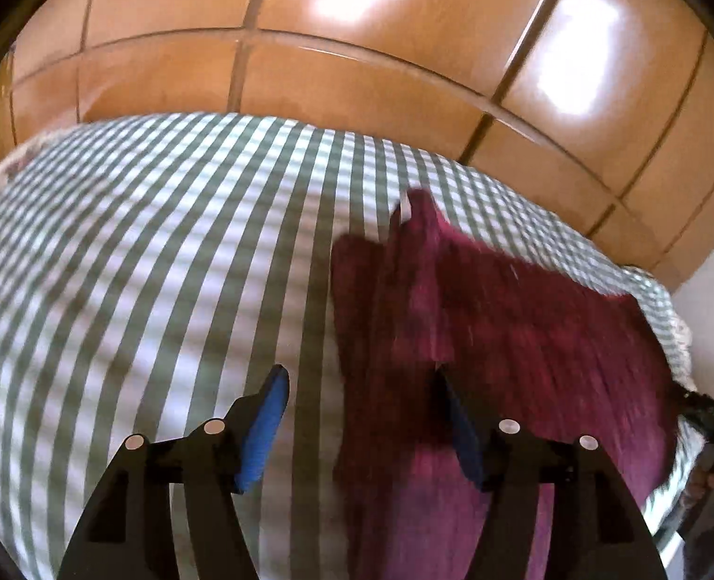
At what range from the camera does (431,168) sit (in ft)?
1.217

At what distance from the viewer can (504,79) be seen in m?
0.292

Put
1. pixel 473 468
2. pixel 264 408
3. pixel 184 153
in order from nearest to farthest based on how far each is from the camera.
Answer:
pixel 473 468, pixel 264 408, pixel 184 153

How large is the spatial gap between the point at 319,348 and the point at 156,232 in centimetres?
16.7

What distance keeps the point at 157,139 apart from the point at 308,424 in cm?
37.1

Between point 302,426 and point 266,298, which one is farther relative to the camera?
point 266,298

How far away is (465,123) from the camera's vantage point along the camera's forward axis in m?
0.361

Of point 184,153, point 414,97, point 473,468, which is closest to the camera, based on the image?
point 473,468

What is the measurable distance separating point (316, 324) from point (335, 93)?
12.96 inches

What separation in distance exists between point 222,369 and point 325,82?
371mm

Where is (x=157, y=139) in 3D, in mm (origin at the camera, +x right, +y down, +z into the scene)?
(-253, -193, 265)

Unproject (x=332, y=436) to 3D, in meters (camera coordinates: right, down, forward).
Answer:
(-0.014, 0.081, 0.145)

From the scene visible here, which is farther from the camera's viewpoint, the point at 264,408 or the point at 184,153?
the point at 184,153

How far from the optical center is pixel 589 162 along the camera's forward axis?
369mm

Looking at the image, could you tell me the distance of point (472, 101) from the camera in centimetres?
33.1

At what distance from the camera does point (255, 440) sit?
0.074m

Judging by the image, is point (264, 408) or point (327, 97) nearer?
point (264, 408)

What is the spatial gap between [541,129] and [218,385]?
1.741 ft

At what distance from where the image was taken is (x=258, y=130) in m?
0.318

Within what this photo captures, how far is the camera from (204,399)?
0.455 ft

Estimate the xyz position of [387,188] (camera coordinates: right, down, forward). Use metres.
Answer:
(0.035, -0.116, 0.316)

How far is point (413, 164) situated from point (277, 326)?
0.295m

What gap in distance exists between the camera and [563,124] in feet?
1.071
